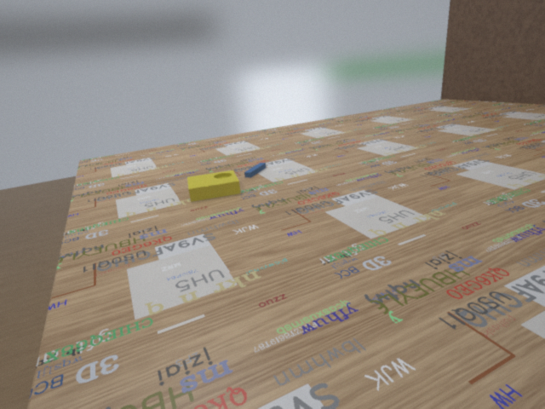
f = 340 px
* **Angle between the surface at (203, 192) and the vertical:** 0°
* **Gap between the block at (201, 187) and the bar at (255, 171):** 25 millimetres
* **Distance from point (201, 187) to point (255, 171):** 128 millimetres
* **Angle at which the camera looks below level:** 22°
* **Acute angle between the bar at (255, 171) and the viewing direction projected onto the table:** 27°
